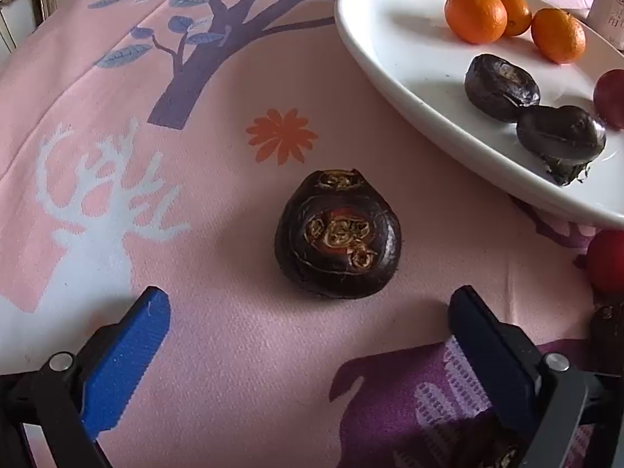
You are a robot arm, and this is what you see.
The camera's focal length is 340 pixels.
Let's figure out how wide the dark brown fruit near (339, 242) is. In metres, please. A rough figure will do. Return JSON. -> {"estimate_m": 0.04}
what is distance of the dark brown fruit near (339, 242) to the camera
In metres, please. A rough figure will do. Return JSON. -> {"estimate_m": 0.11}
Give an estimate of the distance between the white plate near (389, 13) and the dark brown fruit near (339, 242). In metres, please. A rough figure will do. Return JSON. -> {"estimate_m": 0.18}
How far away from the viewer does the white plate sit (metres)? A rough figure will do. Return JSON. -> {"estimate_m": 0.21}
